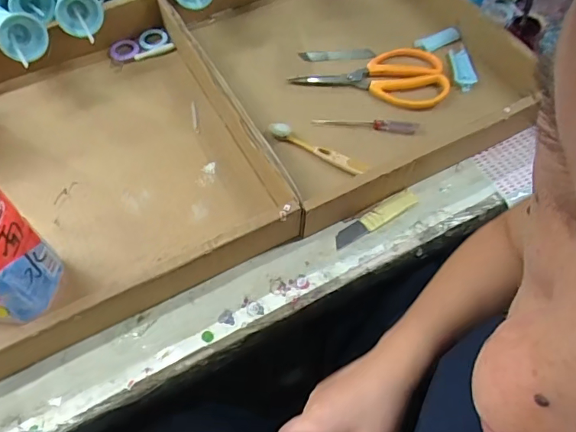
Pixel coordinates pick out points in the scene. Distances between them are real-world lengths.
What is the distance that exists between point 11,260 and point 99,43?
14.76 inches

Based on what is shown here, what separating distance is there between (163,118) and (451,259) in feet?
1.179

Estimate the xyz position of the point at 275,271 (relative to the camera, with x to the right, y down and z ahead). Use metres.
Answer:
(-0.012, 0.055, 0.476)

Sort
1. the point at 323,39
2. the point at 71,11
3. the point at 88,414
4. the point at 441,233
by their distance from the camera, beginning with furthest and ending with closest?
the point at 323,39, the point at 71,11, the point at 441,233, the point at 88,414

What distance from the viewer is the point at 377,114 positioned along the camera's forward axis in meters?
0.569

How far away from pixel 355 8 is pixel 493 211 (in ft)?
1.155

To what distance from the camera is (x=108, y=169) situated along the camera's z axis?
535 mm

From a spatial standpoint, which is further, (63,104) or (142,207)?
(63,104)

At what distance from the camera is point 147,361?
427 millimetres

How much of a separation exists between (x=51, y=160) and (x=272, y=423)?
412 mm

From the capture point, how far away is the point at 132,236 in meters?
0.485

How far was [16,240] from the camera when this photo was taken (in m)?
0.380

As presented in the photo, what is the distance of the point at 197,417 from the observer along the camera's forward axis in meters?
0.582

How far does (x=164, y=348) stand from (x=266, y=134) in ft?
0.831

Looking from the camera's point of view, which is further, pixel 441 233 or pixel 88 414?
pixel 441 233

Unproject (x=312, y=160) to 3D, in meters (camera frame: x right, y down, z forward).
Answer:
(0.026, -0.061, 0.529)

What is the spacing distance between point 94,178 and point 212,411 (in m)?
0.307

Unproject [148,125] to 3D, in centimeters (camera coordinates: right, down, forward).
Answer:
(-16.3, -10.6, 56.4)

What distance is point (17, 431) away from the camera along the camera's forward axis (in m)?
0.400

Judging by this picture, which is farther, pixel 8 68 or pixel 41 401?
pixel 8 68

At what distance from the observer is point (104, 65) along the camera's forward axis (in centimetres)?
61.6

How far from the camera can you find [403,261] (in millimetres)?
497

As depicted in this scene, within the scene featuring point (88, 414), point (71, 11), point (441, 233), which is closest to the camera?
point (88, 414)
